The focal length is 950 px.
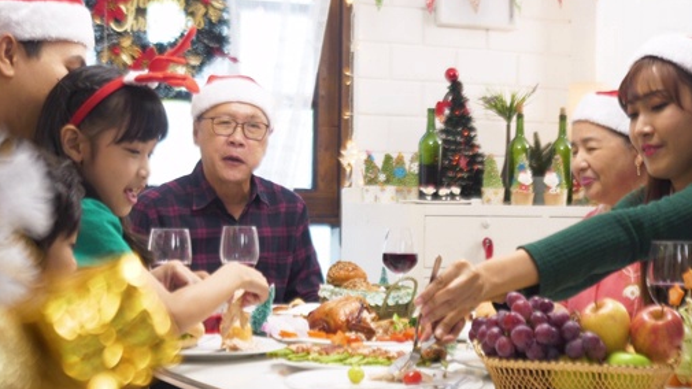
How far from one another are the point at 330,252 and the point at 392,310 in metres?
2.71

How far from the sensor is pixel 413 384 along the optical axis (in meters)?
1.52

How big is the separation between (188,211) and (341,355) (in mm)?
1627

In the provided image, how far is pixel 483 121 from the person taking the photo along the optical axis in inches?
206

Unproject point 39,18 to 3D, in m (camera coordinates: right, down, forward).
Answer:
(-0.71, -0.40, 2.19)

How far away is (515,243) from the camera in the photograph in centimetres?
467

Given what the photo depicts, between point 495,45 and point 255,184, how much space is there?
90.0 inches

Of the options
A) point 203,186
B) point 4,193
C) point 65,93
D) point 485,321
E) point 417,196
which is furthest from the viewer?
point 417,196

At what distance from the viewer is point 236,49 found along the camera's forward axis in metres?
4.75

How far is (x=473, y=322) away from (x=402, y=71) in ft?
11.9

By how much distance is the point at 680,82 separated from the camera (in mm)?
2171

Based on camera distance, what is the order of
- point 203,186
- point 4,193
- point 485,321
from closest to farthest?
point 4,193 < point 485,321 < point 203,186

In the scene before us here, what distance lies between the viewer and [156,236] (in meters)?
2.19

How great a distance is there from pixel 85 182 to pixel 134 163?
4.5 inches

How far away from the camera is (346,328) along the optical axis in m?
2.25

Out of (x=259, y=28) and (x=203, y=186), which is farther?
(x=259, y=28)

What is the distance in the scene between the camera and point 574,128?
11.5 ft

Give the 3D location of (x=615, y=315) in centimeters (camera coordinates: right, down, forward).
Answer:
(42, 19, 147)

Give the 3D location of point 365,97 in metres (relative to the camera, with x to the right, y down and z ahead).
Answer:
(0.10, -0.51, 5.07)

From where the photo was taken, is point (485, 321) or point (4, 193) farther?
point (485, 321)

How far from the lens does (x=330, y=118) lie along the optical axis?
512 cm

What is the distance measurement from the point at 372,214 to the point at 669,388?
3081 millimetres

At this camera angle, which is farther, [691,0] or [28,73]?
[691,0]
